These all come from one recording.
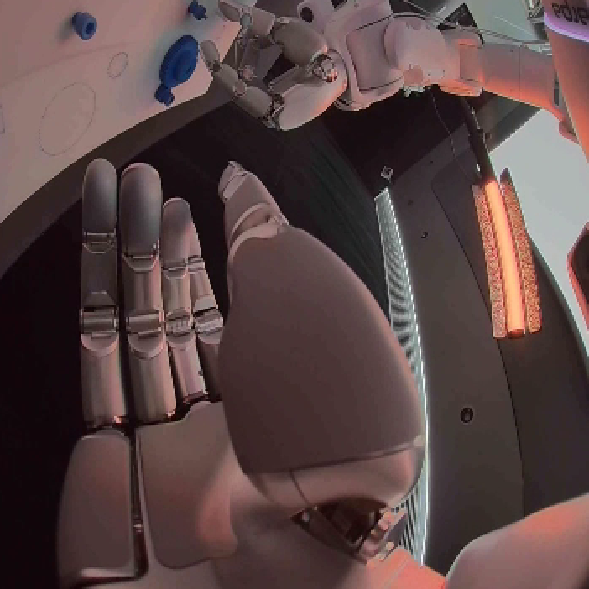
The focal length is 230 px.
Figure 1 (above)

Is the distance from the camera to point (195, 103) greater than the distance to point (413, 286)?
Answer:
Nope
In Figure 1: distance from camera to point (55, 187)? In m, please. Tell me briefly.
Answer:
The z-distance from the camera to point (55, 187) is 0.146 m.
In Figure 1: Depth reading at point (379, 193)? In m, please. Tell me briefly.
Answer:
The z-distance from the camera to point (379, 193) is 3.123 m.
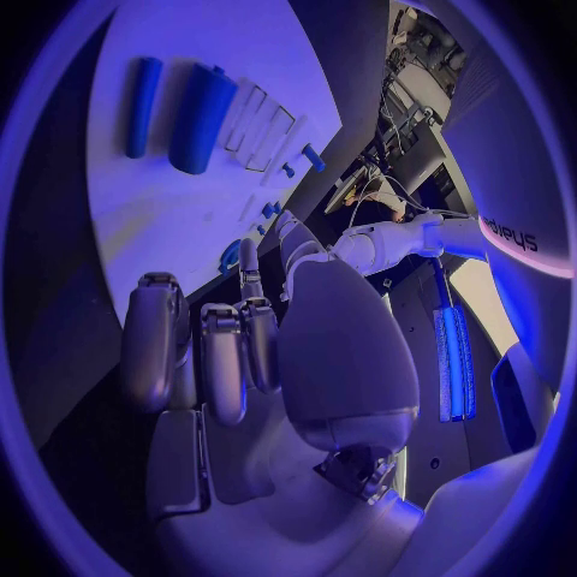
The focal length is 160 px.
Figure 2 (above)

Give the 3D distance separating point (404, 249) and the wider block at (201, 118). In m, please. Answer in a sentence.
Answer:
The straight-line distance between point (404, 249) and the wider block at (201, 118) is 0.498 m.
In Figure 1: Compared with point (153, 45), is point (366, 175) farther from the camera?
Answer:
Yep
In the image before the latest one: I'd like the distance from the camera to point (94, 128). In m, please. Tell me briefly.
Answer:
The camera is separated from point (94, 128) by 0.145 m.
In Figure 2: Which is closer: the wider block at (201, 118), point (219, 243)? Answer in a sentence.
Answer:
Comparing the wider block at (201, 118) with point (219, 243), the nearer to the camera is the wider block at (201, 118).
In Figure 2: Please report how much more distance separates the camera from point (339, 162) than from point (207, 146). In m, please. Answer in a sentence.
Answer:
Seen from the camera, point (339, 162) lies further off than point (207, 146) by about 0.399 m.
